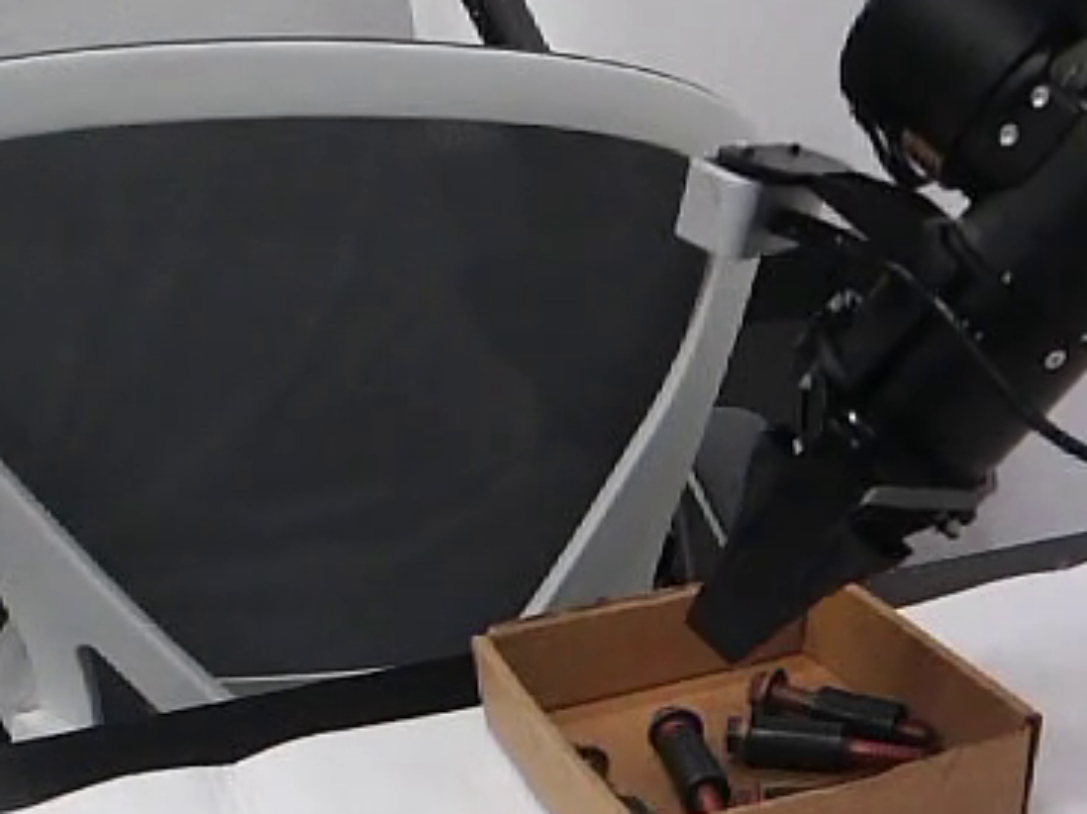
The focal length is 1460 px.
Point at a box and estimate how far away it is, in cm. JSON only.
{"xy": [583, 675], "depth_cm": 59.3}
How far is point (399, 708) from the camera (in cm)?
60.1
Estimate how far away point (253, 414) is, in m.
0.80
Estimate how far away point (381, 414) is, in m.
0.81
